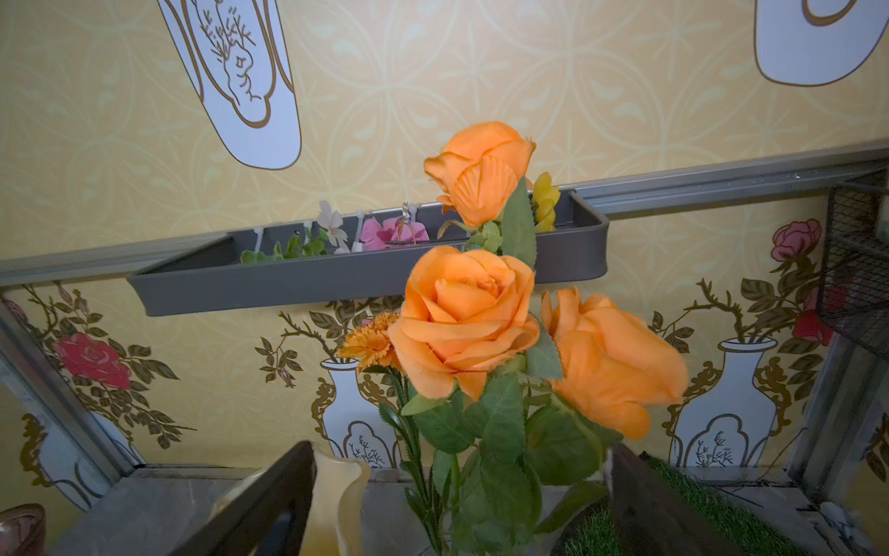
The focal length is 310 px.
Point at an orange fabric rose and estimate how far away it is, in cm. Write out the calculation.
Position in the image: (464, 327)
Endpoints: (396, 321), (538, 325)
Span in the image = √((538 − 396)² + (325 − 321)²) = 142 px
Actual span ≈ 6.4 cm
Depth = focal length × actual span / span in the image = 310 × 6.4 / 142 = 14.0 cm
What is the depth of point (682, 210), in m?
0.34
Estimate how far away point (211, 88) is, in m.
0.35
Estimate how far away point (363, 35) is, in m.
0.32
